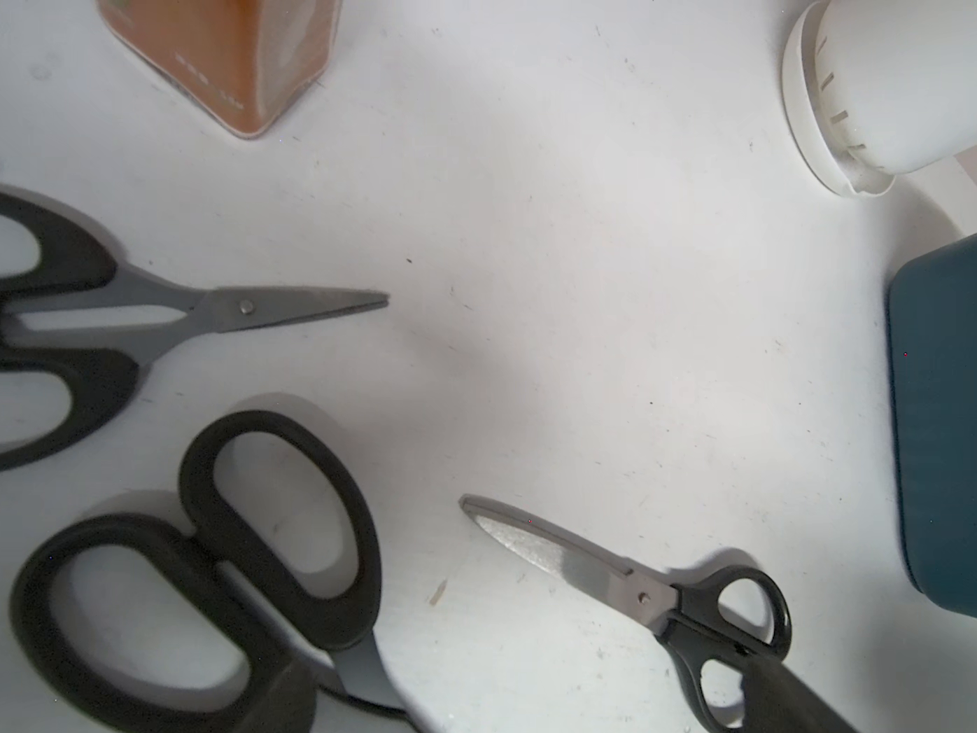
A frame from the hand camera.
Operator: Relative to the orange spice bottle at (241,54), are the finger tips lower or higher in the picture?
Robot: lower
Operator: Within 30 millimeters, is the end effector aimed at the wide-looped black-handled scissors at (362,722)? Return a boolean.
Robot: false
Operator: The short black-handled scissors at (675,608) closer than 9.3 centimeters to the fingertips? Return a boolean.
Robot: false
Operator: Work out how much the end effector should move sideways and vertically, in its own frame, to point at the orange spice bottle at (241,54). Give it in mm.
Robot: 67 millimeters left; 108 millimeters up
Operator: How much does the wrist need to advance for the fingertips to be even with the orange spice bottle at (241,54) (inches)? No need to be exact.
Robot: 3 inches
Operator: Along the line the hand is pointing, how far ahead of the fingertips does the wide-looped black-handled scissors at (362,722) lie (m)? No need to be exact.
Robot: 0.02 meters
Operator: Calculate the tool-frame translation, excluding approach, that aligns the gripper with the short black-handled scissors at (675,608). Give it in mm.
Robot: 59 millimeters right; 66 millimeters down
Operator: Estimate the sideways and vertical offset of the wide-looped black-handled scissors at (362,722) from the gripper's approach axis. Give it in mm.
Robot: 47 millimeters left; 44 millimeters down
